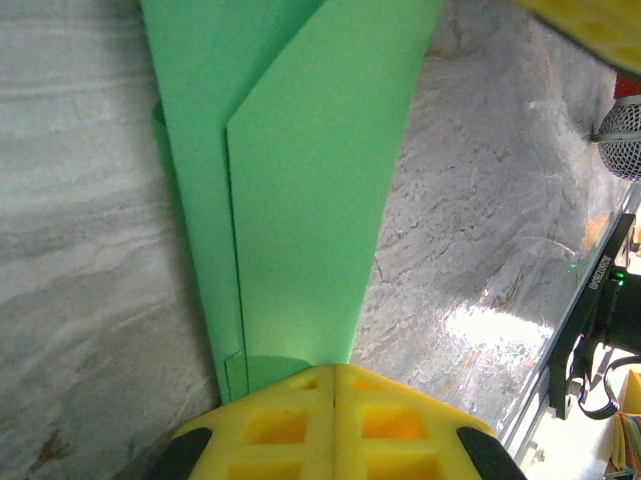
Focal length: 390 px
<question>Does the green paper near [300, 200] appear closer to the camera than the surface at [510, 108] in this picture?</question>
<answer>Yes.</answer>
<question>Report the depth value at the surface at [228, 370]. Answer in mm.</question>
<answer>72mm.</answer>
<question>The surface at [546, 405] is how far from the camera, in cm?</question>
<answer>27.7cm.</answer>
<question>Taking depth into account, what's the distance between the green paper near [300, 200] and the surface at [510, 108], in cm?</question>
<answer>11.0cm.</answer>
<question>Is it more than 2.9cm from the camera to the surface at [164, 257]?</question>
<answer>Yes.</answer>
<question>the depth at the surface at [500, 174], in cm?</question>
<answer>14.8cm.</answer>
